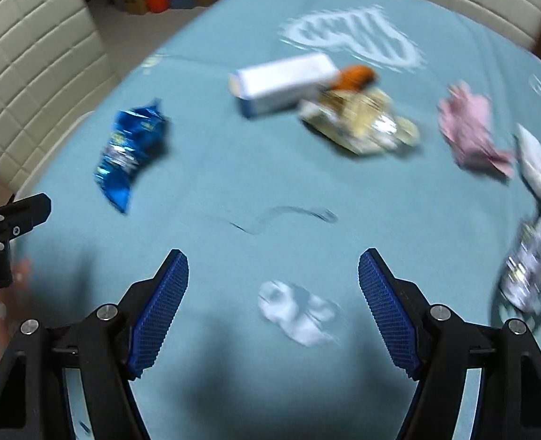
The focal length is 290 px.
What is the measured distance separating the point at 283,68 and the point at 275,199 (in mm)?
110

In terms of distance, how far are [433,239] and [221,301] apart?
149 mm

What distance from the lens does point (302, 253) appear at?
18.5cm

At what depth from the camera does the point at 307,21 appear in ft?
0.954

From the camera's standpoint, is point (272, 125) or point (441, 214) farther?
point (272, 125)

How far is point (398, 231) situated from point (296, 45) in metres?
0.218

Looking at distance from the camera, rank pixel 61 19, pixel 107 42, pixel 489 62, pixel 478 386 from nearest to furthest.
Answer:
pixel 478 386 → pixel 489 62 → pixel 61 19 → pixel 107 42

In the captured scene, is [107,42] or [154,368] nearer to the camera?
[154,368]

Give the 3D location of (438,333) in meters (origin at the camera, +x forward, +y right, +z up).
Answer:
(0.067, 0.046, -0.033)

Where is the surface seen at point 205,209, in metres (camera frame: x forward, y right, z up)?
(0.200, -0.046, 0.007)

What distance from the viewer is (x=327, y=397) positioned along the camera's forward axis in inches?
5.85

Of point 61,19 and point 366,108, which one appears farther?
point 61,19

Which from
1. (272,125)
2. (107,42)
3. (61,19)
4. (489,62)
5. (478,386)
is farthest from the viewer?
(107,42)

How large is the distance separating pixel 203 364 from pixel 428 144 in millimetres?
235

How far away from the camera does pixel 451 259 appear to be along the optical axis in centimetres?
17.5

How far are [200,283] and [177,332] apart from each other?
3.6cm

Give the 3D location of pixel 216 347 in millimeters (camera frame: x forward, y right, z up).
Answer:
(164, -33, -79)

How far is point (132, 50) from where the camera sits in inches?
59.97

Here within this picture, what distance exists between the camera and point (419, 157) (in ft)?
0.683

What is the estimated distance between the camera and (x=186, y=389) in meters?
0.153

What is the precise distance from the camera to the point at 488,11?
1.062 feet

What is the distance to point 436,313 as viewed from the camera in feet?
0.240

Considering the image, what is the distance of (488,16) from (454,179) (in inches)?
18.10
